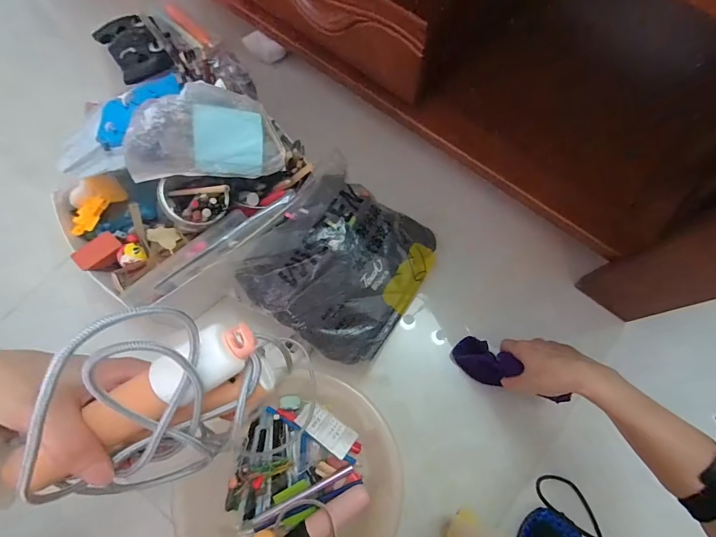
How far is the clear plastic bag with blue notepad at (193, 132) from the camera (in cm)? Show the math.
Endpoints: (121, 149), (283, 145)
Physical size: about 19.3 cm
Size in pixels = sqrt((283 - 121)^2 + (149 - 145)^2) = 162 px
Focal length: about 370 px
Distance = focal length * physical size / size in pixels = 370 * 19.3 / 162 = 44.1 cm
